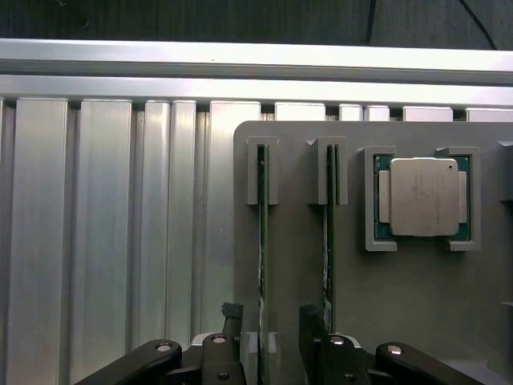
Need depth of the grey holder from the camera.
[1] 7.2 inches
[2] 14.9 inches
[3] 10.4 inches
1
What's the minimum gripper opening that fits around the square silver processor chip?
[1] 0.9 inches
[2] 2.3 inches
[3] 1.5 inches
3
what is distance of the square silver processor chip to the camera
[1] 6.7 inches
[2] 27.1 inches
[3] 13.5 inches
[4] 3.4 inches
1
